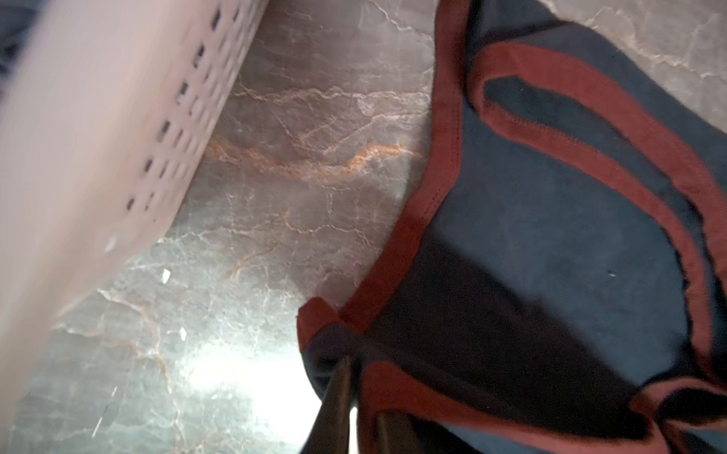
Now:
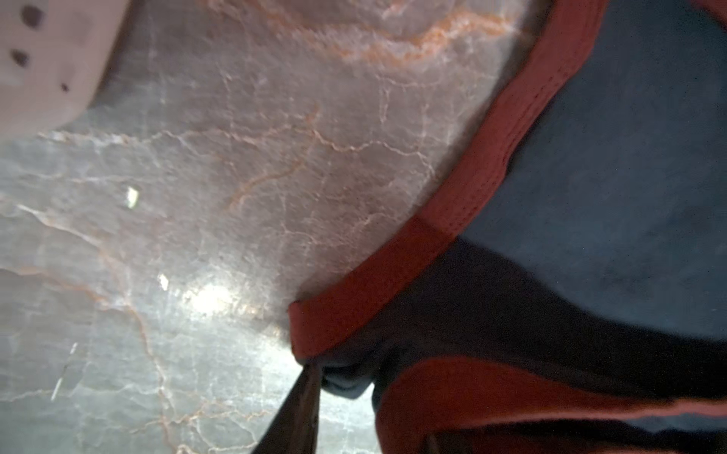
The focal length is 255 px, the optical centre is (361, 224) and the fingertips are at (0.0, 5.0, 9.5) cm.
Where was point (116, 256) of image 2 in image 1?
[151, 318]
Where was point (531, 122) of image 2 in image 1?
[433, 214]
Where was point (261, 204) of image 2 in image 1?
[251, 273]
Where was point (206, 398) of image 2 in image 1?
[210, 429]
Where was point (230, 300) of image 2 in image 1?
[230, 345]
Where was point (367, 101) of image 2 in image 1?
[318, 201]
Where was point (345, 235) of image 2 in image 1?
[310, 289]
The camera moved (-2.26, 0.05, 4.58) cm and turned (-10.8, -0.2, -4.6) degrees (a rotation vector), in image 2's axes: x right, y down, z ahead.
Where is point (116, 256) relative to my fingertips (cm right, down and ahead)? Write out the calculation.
Match in image 1: (151, 318)
Lens distortion: small
Without the rotation = (151, 318) rotated by (10.8, 0.2, 4.6) degrees = (157, 250)
Shift in x = 157 − 116 = 41 px
Pixels from centre = 157 − 361 = -204 px
Depth = (focal length × move right − pixels from centre × move ahead) ÷ shift = (255 × (-2.26) − (-204) × 4.58) ÷ 41 = (-576.3 − (-934.32)) ÷ 41 = 358.02 ÷ 41 = 8.7 cm
Right of the camera = (x − centre x) × depth ÷ focal length = (116 − 361) × 8.7 ÷ 255 = -8.4 cm
Down from the camera = (y − centre y) × depth ÷ focal length = (256 − 224) × 8.7 ÷ 255 = 1.1 cm
From the fingertips = (right, down, depth) − fingertips = (-8.4, 1.1, 8.7) − (0.0, 5.0, 9.5) = (-8.4, -3.9, -0.8) cm
Between the fingers? no
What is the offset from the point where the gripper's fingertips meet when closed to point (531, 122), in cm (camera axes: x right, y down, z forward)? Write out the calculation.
Match in image 1: (433, 214)
Lens distortion: small
Without the rotation = (433, 214) rotated by (10.8, 0.2, 4.6) degrees = (438, 171)
Shift in x = 438 − 531 = -93 px
Pixels from centre = 438 − 361 = 77 px
Depth = (focal length × move right − pixels from centre × move ahead) ÷ shift = (255 × (-2.26) − 77 × 4.58) ÷ (-93) = (-576.3 − 352.66) ÷ (-93) = -928.96 ÷ (-93) = 10.0 cm
Right of the camera ≈ 6.7 cm
Down from the camera ≈ -3.8 cm
From the fingertips = (right, down, depth) − fingertips = (6.7, -3.8, 10.0) − (0.0, 5.0, 9.5) = (6.7, -8.8, 0.5) cm
Between the fingers? no
